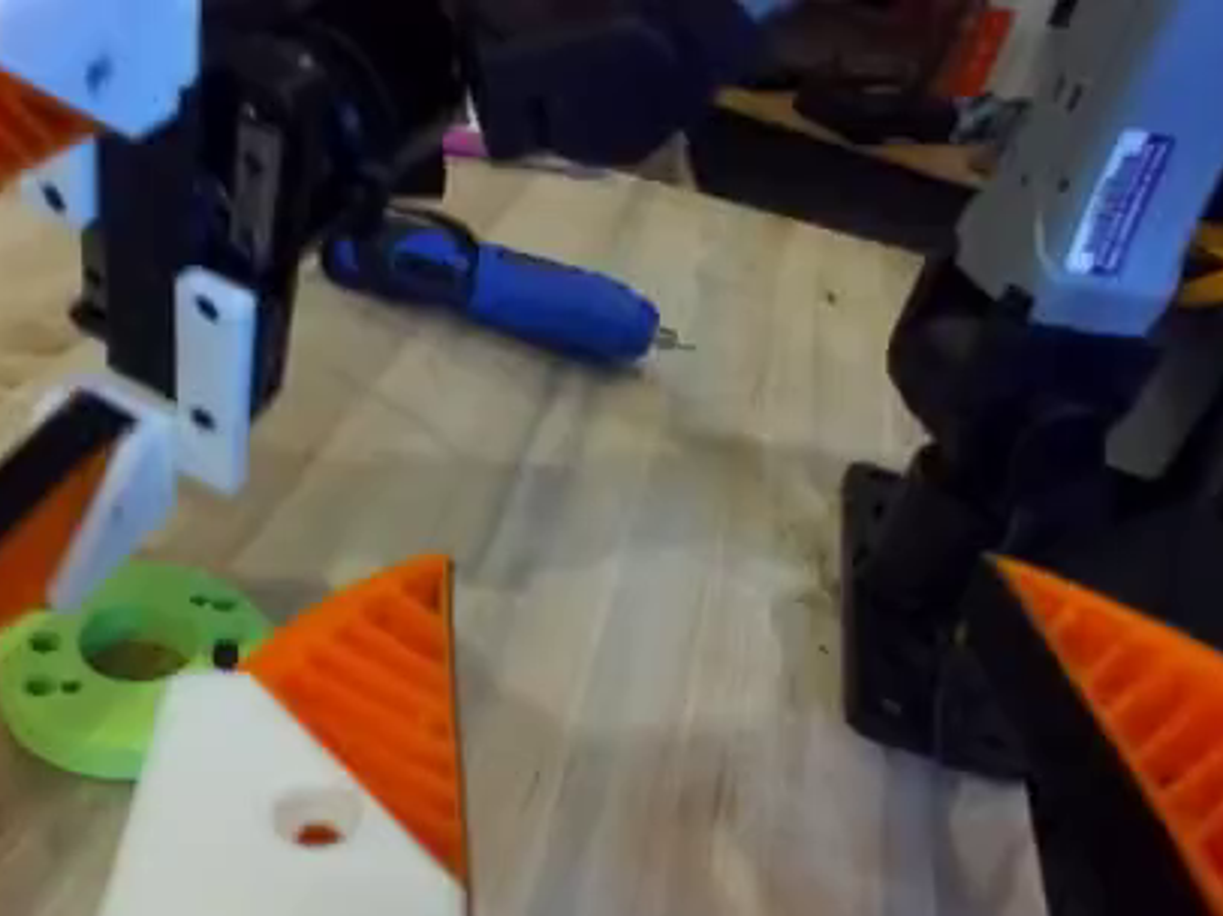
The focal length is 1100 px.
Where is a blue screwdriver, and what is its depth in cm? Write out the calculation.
Position in the image: (417, 260)
Edge pixels: (491, 327), (515, 252)
Size in pixels = √((515 − 491)² + (327 − 252)²) = 79 px
Real size ≈ 4.3 cm
Distance from the camera = focal length × real size / size in pixels = 1100 × 4.3 / 79 = 59.9 cm
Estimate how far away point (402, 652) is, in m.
0.135
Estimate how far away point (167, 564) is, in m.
0.392
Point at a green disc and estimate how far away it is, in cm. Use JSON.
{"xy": [88, 661], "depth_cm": 37.0}
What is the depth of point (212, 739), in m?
0.113
